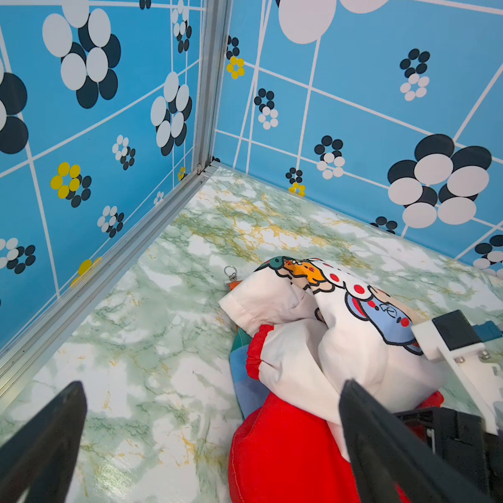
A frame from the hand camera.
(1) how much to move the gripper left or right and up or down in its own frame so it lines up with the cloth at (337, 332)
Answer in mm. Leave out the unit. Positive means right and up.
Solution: 122, -107
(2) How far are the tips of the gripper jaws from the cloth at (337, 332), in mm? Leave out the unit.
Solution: 211
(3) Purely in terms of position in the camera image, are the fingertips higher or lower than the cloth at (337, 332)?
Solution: lower
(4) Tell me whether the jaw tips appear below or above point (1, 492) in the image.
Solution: above
